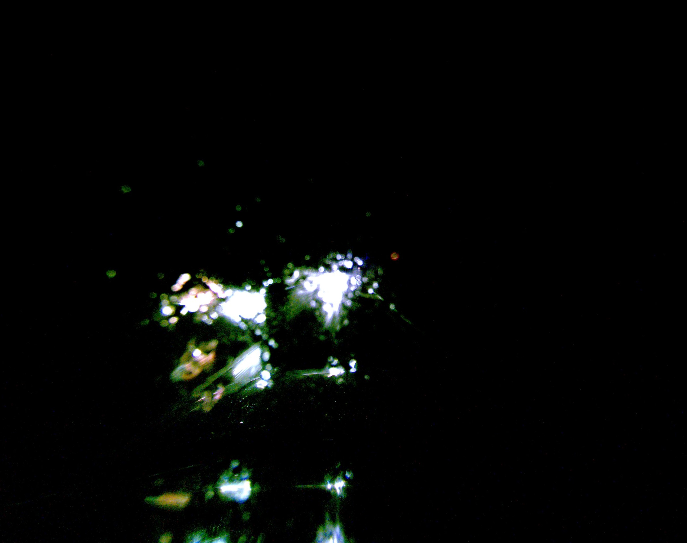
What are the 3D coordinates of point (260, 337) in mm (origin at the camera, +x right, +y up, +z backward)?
(-2056, -1563, -6006)

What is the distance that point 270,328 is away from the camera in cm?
672

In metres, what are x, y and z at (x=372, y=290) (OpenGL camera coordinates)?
(1.91, -1.62, -20.28)

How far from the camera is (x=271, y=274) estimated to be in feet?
31.6

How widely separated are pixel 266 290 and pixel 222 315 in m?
1.40

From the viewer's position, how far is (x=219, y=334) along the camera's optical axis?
7.14 m

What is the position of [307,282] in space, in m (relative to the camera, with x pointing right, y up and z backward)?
(-5.61, -1.73, -35.17)

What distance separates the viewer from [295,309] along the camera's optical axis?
33.1ft

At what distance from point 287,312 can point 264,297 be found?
1786 mm

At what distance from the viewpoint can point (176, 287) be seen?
39.6 metres

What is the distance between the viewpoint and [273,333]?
674 cm

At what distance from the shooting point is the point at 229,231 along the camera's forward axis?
53.8 metres

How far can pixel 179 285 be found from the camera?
4237 cm

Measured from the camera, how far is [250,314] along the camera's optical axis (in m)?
7.51
